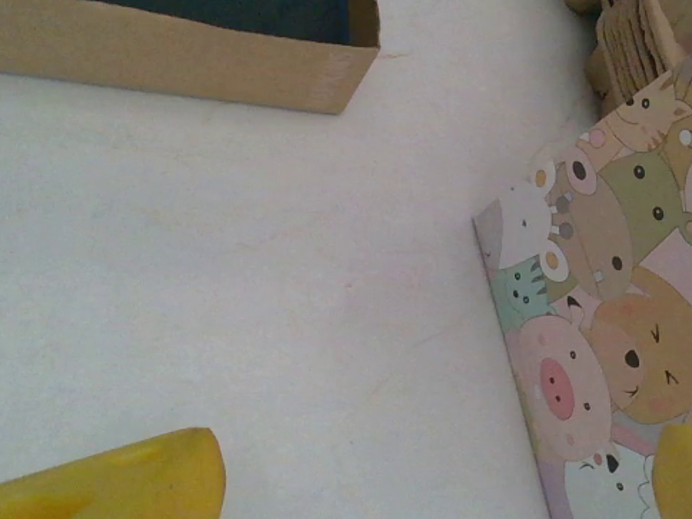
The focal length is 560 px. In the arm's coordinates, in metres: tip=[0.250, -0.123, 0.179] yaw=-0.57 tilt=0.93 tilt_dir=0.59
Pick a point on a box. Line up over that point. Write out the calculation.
Box: pixel (25, 32)
Where the gripper would land: (249, 466)
Gap right in the picture ≈ -0.106 m
Gap up in the picture ≈ 0.153 m
Picture right, in the arm's axes = (cos(yaw), sin(yaw)) = (cos(-0.57), sin(-0.57)) = (0.842, -0.540)
Picture up, in the arm's axes = (-sin(yaw), cos(yaw)) = (0.540, 0.842)
Move = gap right · picture right + gap up · picture up = -0.106 · (0.842, -0.540) + 0.153 · (0.540, 0.842) = (-0.007, 0.186) m
Goal = tip + move = (0.250, -0.123) + (-0.007, 0.186) = (0.243, 0.063) m
Distance to move = √((-0.007)² + 0.186²) = 0.186 m
Lined up before the move (within 0.02 m)? 0.186 ≥ 0.02, so no
